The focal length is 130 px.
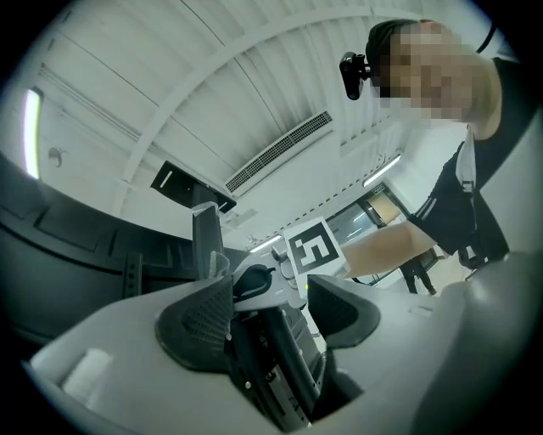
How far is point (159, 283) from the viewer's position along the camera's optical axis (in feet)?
0.597

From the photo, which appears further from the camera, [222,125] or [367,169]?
[367,169]

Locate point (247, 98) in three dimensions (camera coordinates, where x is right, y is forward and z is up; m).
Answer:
(-0.218, 0.952, 1.092)

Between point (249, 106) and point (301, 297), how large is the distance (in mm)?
1473

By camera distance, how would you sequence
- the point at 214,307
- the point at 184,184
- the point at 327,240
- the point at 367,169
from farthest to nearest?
the point at 367,169
the point at 184,184
the point at 327,240
the point at 214,307

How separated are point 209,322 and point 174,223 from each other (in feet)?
7.670

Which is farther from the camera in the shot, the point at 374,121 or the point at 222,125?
the point at 374,121

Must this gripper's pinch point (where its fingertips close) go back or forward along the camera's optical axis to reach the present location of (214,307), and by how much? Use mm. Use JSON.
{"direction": "back", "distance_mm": 44}

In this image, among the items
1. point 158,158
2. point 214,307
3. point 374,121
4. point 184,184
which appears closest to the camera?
point 214,307

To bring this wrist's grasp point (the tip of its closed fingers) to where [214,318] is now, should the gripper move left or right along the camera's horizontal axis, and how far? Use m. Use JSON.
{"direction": "left", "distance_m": 0.043}

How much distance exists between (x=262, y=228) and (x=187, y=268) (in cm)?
302.7

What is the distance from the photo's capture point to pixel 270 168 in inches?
55.01

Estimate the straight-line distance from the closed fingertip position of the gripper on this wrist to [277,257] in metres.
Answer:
0.071

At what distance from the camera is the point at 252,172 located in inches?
53.28

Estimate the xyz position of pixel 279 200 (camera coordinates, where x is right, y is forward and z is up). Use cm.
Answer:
(13.6, 193.5, 21.7)

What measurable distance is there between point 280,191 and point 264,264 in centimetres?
162.8

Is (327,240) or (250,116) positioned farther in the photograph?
(250,116)

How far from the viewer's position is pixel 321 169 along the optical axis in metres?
1.680

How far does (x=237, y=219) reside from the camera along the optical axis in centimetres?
248.0

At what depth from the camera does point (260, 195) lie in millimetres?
1693

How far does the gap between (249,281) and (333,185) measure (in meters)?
3.104

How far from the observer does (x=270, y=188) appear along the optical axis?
5.375 feet

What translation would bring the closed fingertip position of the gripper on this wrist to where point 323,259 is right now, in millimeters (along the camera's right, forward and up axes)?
(52, 24, 2)

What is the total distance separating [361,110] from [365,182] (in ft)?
4.513

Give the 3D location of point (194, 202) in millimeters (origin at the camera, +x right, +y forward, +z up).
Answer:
(-174, 269, 27)

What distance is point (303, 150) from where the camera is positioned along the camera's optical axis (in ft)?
4.435

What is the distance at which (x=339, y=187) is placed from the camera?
2989mm
